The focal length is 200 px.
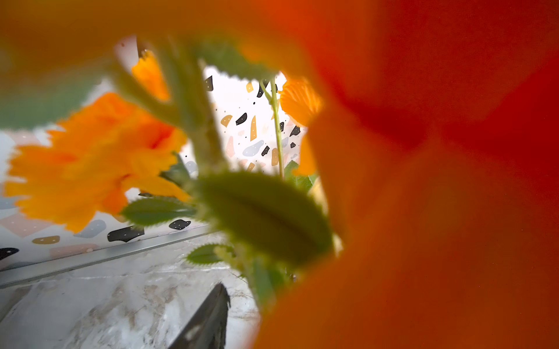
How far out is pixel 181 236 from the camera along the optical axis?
430 millimetres

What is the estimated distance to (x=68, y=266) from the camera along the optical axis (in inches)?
11.29

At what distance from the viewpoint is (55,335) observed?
0.226 m

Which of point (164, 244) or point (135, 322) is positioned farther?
point (164, 244)

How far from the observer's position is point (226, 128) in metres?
0.389

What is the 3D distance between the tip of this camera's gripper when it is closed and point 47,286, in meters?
0.357

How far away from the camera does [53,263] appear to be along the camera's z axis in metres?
0.280

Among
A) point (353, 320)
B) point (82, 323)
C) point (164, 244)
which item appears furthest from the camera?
point (164, 244)

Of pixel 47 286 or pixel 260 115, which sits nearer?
pixel 47 286

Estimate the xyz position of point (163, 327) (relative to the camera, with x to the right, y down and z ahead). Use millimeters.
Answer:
(-161, 195, 278)

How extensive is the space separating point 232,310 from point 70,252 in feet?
0.864

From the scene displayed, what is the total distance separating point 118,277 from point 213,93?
31.5cm

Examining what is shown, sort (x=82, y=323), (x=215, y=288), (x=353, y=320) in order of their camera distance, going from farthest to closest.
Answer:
(x=82, y=323)
(x=215, y=288)
(x=353, y=320)

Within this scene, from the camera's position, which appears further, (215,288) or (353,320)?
(215,288)

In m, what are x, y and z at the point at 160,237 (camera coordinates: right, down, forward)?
(-0.239, 0.109, 0.405)

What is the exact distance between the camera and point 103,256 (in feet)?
1.053

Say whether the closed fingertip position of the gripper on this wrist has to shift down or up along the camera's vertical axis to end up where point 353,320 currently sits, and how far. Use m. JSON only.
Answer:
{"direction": "up", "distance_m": 0.024}

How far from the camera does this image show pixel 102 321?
10.04 inches

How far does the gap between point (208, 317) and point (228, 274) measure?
0.358 metres

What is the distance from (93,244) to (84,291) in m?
0.069

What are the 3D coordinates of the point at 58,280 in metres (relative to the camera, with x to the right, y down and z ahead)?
(-0.303, 0.129, 0.270)

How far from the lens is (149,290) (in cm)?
31.0

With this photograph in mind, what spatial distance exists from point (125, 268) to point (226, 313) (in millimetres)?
339

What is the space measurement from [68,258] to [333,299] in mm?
422

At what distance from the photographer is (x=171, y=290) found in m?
0.324

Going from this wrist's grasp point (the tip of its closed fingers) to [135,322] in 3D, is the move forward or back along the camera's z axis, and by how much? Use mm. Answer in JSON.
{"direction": "forward", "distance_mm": 173}

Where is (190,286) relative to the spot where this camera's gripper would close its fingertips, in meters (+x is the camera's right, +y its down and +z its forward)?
(-0.150, 0.123, 0.248)
